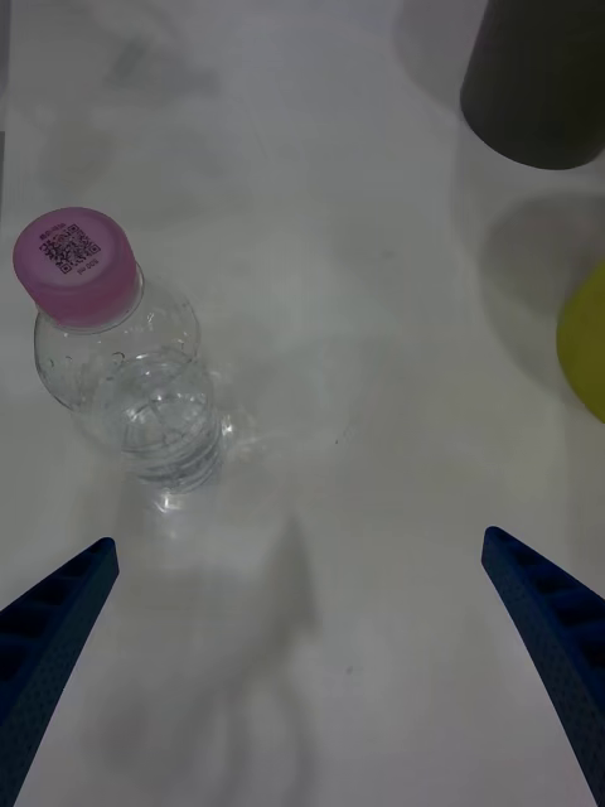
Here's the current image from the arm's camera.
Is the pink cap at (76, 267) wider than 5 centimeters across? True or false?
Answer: false
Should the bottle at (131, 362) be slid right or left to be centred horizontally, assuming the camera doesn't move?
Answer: right
